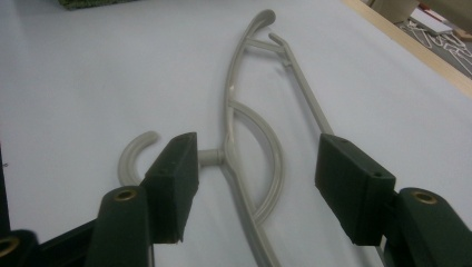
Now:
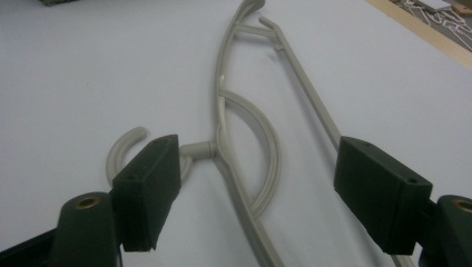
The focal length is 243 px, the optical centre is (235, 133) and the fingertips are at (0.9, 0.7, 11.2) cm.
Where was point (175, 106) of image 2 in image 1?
[186, 113]
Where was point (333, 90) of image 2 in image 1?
[336, 107]
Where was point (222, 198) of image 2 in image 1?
[227, 205]
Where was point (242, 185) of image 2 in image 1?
[246, 192]
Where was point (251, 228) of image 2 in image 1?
[254, 234]
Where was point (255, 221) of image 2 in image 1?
[258, 228]
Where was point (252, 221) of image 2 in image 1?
[254, 228]
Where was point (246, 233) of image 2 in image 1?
[249, 238]
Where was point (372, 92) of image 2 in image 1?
[372, 111]
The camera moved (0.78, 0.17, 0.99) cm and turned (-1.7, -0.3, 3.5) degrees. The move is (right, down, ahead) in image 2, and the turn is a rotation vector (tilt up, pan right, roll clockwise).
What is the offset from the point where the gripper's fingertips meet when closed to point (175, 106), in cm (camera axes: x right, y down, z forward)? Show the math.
Match in image 1: (186, 113)
Lens distortion: small
Corrected for the turn = (186, 113) rotated by (1.7, 0.3, -3.5) degrees = (186, 109)
Shift in x = 186 - 175 = 11 px
Pixels from centre = 186 - 235 = -49 px
Depth = (focal length · move right - pixels from centre · move ahead) / shift = (243 · 0.78 - (-49) · 0.99) / 11 = (189.54 - (-48.51)) / 11 = 238.05 / 11 = 21.6 cm
Right of the camera = (x - centre x) · depth / focal length = (175 - 235) · 21.6 / 243 = -5.3 cm
Down from the camera = (y - centre y) · depth / focal length = (106 - 133) · 21.6 / 243 = -2.4 cm
From the fingertips = (right, down, depth) - fingertips = (-5.3, -2.4, 21.6) - (0.9, 0.7, 11.2) = (-6.2, -3.1, 10.4) cm
Between the fingers? no
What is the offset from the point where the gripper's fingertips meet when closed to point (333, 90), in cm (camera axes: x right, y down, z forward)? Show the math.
Match in image 1: (336, 107)
Lens distortion: small
Corrected for the turn = (336, 107) rotated by (1.7, 0.3, -3.5) degrees = (336, 93)
Shift in x = 336 - 333 = 3 px, too small to triangulate
Depth by eye ≈ 26.0 cm
Right of the camera = (x - centre x) · depth / focal length = (333 - 235) · 26.0 / 243 = 10.5 cm
Down from the camera = (y - centre y) · depth / focal length = (90 - 133) · 26.0 / 243 = -4.6 cm
From the fingertips = (right, down, depth) - fingertips = (10.5, -4.6, 26.0) - (0.9, 0.7, 11.2) = (9.6, -5.3, 14.8) cm
Between the fingers? no
